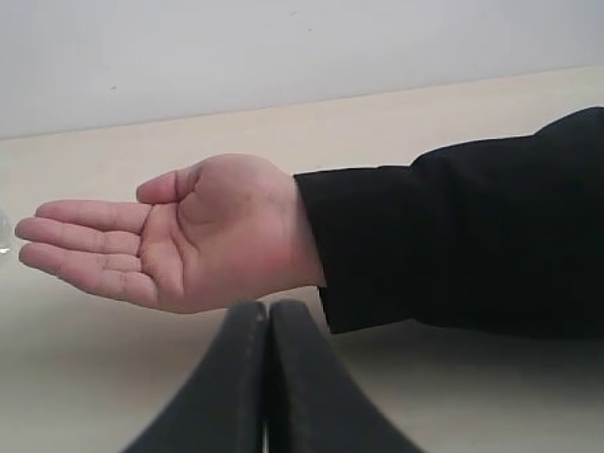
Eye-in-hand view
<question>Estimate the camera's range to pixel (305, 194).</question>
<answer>303 millimetres</answer>
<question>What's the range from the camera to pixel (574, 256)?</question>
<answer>290 millimetres</answer>
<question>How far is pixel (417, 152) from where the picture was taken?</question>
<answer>571 millimetres</answer>
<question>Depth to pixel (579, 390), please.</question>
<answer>363 millimetres</answer>
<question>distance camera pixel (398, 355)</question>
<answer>385 millimetres</answer>
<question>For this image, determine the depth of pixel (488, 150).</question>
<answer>310 millimetres</answer>
